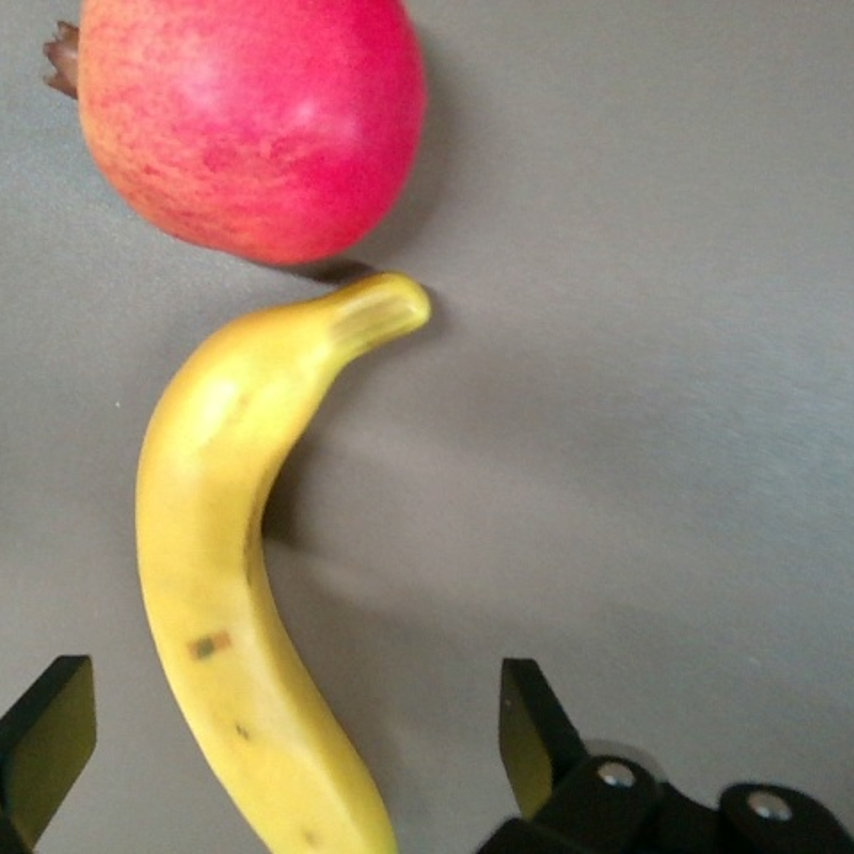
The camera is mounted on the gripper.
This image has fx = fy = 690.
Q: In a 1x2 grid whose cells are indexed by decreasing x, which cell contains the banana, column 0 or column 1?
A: Column 1
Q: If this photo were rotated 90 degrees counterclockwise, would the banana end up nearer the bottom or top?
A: Bottom
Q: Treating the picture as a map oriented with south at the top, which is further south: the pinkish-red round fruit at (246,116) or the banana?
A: The pinkish-red round fruit
